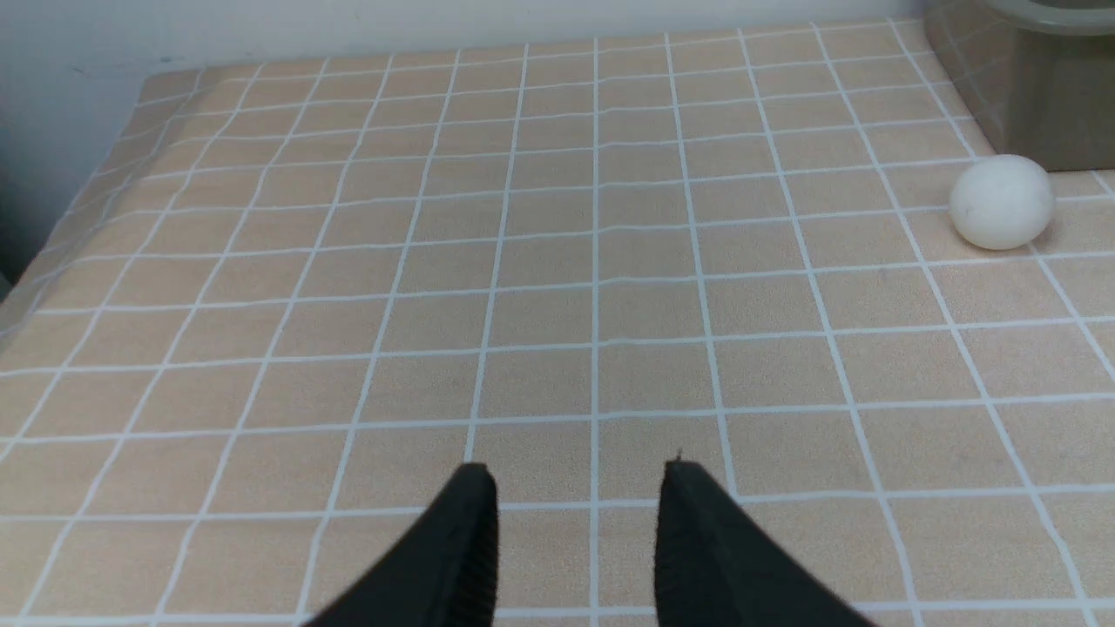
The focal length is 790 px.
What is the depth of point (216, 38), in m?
0.576
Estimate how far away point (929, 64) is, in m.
0.473
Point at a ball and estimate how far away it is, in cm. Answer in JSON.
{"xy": [999, 203], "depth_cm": 32.6}
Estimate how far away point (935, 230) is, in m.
0.362
